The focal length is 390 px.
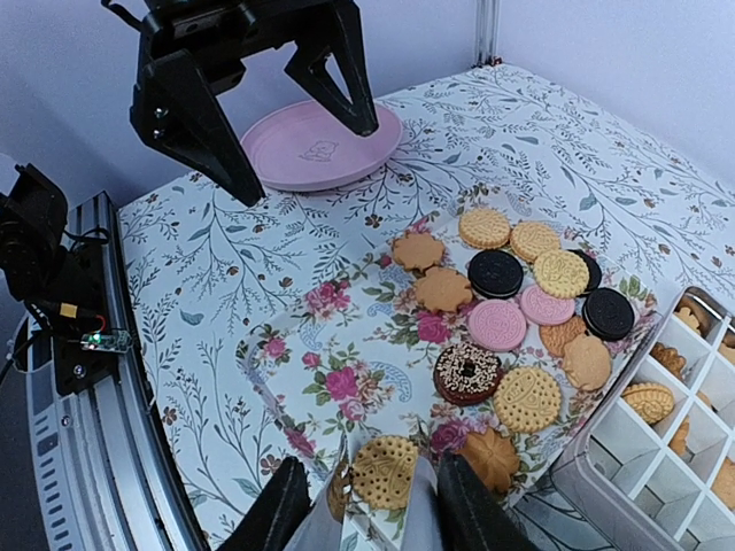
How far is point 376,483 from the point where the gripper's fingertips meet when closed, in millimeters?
142

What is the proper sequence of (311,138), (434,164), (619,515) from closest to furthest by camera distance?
(619,515) < (434,164) < (311,138)

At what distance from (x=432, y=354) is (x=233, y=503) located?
17.5 centimetres

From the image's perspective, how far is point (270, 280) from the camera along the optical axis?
0.34 metres

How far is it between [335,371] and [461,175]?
0.26m

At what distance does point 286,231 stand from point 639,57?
1.864 feet

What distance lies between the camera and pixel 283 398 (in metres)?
0.26

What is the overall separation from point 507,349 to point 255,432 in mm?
188

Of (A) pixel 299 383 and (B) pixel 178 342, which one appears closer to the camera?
(A) pixel 299 383

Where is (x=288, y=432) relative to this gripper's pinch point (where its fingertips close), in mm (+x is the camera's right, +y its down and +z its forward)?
(-53, 51, 143)

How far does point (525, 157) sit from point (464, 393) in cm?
31.6

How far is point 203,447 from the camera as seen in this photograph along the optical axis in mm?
244

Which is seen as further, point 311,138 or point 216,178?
point 311,138

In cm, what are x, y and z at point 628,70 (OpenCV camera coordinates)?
(40.3, -31.4, 45.7)

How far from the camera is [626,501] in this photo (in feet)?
0.49

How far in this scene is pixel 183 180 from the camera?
459 millimetres

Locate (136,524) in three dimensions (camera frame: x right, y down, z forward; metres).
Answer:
(-0.165, 0.178, 0.204)

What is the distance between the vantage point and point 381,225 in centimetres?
37.2

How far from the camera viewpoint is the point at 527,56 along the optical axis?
614 mm

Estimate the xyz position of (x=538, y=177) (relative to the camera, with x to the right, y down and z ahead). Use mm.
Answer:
(191, -108, 406)

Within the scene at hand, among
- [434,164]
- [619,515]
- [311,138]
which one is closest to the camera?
[619,515]

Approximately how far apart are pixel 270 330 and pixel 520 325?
0.19 meters

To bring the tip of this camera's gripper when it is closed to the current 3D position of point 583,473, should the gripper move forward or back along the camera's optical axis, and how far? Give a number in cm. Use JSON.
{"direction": "forward", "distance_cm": 7.9}

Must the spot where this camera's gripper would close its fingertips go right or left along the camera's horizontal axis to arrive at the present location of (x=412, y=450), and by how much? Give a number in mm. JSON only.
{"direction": "right", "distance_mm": 26}

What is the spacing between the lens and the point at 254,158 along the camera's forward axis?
0.45m

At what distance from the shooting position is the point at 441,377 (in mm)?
247

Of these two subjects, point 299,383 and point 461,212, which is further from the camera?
point 461,212
